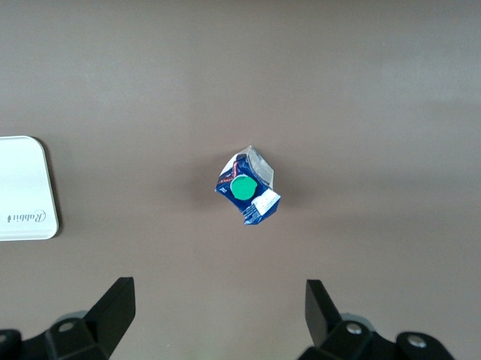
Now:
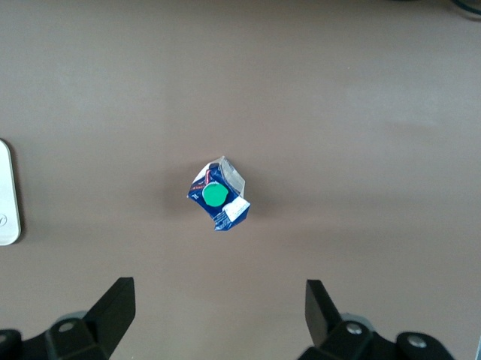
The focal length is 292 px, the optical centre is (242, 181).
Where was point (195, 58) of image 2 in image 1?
[218, 45]
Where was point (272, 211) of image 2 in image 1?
[303, 201]
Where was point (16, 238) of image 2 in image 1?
[54, 232]
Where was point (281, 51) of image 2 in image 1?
[309, 30]
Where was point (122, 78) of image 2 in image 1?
[145, 70]
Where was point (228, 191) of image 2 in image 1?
[257, 184]
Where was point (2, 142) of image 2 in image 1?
[36, 140]
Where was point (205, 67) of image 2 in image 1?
[228, 54]
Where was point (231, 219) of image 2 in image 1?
[261, 212]
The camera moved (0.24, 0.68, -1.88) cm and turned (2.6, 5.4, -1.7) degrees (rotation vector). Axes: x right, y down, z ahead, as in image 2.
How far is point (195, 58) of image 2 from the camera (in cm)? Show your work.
In image 1: (218, 45)
Lens distortion: small
Without the rotation = (218, 45) rotated by (-2.6, -5.4, 1.7) degrees = (195, 58)
Disparity in x = 195 - 195 = 0 px, too small to triangulate
Depth by eye ~ 55.3 cm
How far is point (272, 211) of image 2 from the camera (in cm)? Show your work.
In image 1: (303, 201)
Lens distortion: small
Without the rotation = (303, 201) rotated by (-2.6, -5.4, 1.7) degrees = (274, 215)
Disparity in y = 215 - 211 = 4 px, too small to triangulate
Depth by eye ~ 61.2 cm
